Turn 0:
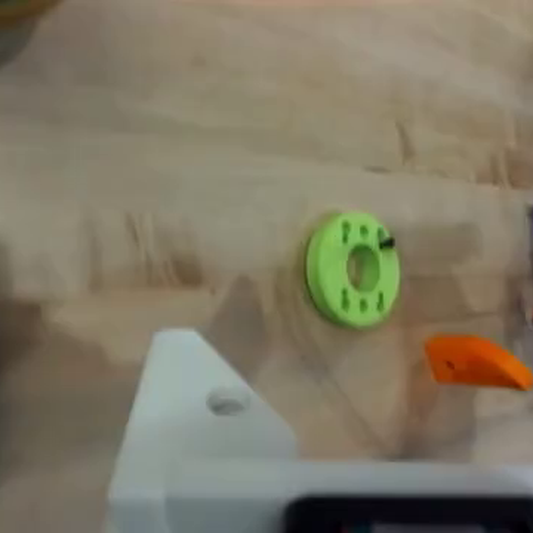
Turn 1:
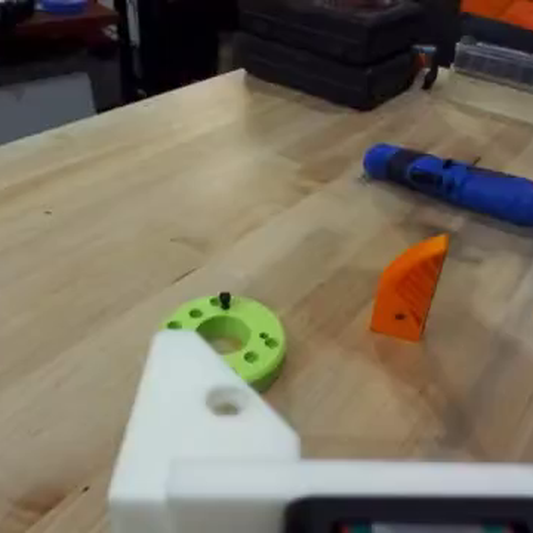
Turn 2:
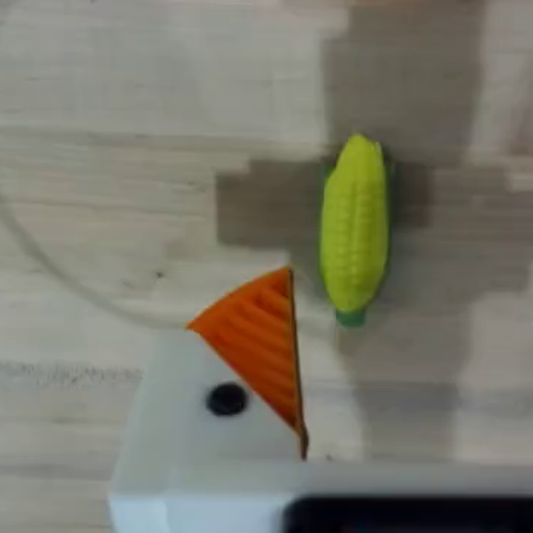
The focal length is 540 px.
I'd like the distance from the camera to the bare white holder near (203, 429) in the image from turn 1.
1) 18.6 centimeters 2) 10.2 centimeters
2

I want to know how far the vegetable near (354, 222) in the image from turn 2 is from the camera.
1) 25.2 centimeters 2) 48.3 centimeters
1

